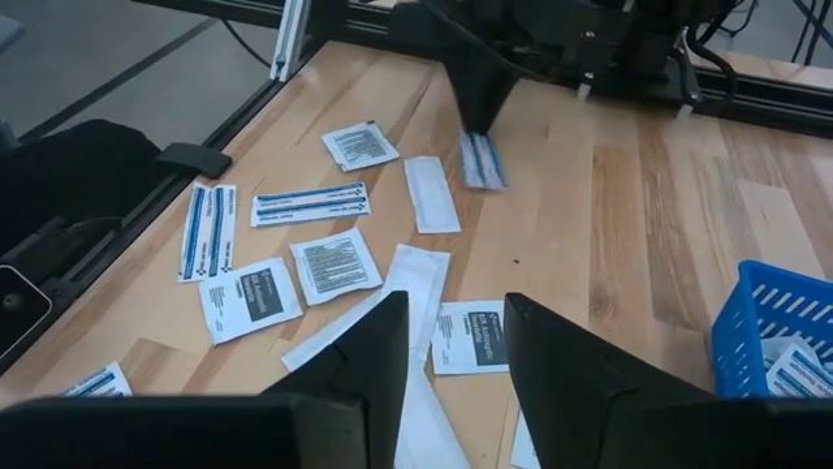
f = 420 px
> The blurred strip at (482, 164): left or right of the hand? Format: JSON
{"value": "right"}
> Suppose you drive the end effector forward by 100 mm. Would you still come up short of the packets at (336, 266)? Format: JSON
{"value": true}
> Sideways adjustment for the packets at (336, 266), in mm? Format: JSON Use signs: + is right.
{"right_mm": -67}
